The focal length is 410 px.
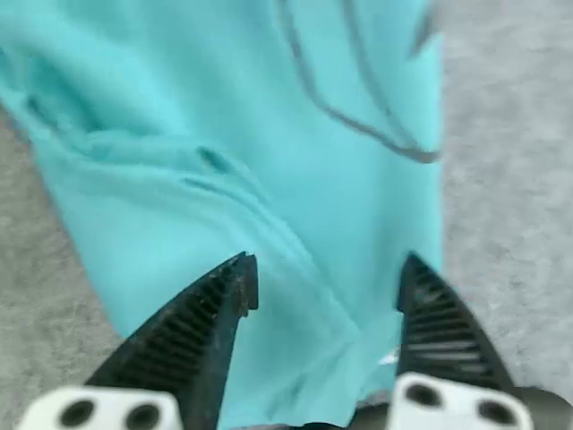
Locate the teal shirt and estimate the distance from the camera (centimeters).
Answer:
(269, 161), 15.0 centimeters

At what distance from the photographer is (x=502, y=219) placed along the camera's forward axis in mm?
186

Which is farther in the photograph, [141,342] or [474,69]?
[474,69]

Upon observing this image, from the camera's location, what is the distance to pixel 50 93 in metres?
0.131

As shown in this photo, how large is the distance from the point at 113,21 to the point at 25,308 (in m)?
0.117

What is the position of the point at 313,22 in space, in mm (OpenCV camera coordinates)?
(11, -62, 135)

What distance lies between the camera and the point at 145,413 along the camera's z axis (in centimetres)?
7.2

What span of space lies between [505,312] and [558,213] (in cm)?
5.6

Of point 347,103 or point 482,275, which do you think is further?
point 482,275

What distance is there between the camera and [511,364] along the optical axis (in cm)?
22.6

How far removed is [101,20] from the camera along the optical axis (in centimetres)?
12.6

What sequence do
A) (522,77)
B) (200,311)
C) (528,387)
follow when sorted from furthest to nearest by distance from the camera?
(528,387), (522,77), (200,311)

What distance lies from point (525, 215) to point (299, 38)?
5.21 inches

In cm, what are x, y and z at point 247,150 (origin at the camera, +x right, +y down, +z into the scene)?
(-1.2, -2.2, 14.8)

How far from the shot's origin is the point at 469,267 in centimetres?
19.4

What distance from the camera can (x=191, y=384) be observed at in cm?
8.1

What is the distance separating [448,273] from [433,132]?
74 millimetres

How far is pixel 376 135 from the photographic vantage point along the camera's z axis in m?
0.152
